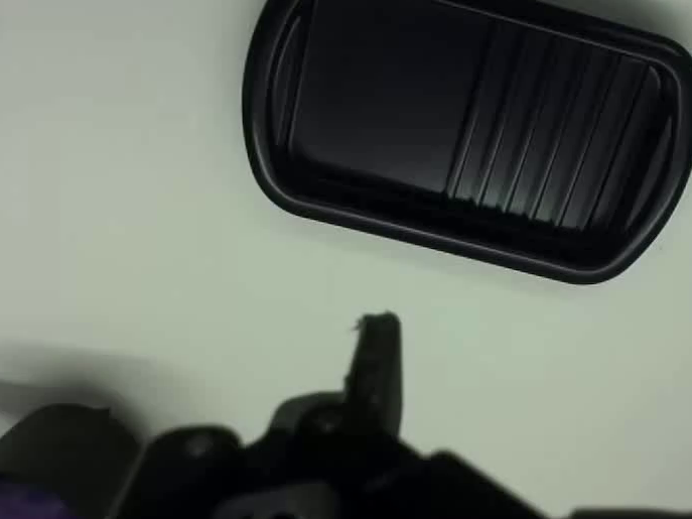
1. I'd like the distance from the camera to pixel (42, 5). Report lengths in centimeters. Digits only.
45.2
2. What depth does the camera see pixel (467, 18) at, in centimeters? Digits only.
41.2
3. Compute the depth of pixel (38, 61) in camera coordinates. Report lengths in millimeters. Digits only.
467
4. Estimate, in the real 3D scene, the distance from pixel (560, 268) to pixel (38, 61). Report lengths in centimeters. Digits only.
33.6
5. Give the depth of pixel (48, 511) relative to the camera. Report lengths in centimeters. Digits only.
52.7
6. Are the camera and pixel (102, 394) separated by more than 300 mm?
yes
